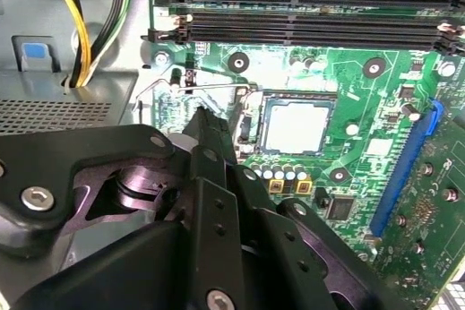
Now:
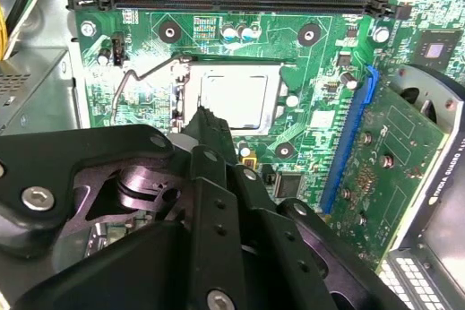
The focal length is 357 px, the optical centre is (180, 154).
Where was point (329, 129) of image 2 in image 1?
[385, 156]
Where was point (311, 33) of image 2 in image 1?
[376, 66]
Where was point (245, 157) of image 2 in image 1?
[301, 180]
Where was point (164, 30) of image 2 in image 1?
[233, 60]
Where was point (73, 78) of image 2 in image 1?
[139, 101]
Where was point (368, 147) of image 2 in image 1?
[428, 178]
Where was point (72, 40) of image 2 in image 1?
[143, 67]
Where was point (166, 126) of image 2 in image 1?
hidden
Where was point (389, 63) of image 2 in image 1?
[452, 95]
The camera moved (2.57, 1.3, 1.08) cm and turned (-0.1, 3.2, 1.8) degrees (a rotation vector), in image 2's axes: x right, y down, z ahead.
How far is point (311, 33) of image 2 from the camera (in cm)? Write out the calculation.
In image 1: (376, 66)
Lens distortion: small
Corrected for the turn = (376, 66) rotated by (0.1, -3.2, -1.8) degrees = (348, 62)
Disparity in x = 348 - 311 = 37 px
Pixels from centre = 348 - 180 = 168 px
Depth = (focal length * move right - pixels from centre * move ahead) / disparity = (357 * 2.57 - 168 * 1.08) / 37 = (917.49 - 181.44) / 37 = 736.05 / 37 = 19.9 cm
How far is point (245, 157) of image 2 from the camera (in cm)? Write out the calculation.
In image 1: (301, 180)
Lens distortion: small
Corrected for the turn = (301, 180) rotated by (0.1, -3.2, -1.8) degrees = (280, 175)
Disparity in x = 280 - 245 = 35 px
Pixels from centre = 280 - 180 = 100 px
Depth = (focal length * move right - pixels from centre * move ahead) / disparity = (357 * 2.57 - 100 * 1.08) / 35 = (917.49 - 108) / 35 = 809.49 / 35 = 23.1 cm
